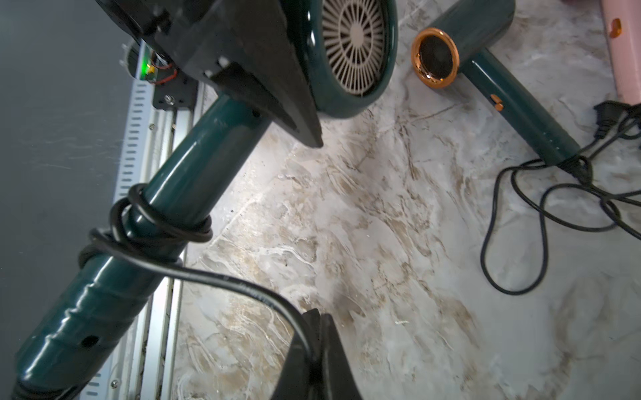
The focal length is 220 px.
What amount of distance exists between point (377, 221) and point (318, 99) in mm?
236

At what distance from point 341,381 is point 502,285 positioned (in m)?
0.329

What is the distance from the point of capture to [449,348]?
11.09 inches

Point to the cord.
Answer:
[166,235]

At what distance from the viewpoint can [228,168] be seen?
13.2 cm

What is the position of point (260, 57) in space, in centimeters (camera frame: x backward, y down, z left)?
(-8.2, -4.8, 2.0)

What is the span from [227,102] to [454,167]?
0.310 meters

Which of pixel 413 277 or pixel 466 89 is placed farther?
pixel 466 89

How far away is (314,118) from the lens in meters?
0.110

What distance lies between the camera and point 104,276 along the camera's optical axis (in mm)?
113

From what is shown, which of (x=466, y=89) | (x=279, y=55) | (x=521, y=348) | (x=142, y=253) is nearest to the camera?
(x=279, y=55)

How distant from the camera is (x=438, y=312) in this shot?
0.289 metres

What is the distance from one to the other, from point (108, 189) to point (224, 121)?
14.32 inches

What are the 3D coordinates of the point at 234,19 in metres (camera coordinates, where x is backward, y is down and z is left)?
(-0.071, -0.053, 0.026)

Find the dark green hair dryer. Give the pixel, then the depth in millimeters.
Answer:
(194, 165), 122 millimeters

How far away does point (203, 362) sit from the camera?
306 millimetres

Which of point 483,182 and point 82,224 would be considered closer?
point 483,182

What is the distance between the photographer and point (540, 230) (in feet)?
0.963

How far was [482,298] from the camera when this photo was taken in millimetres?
287
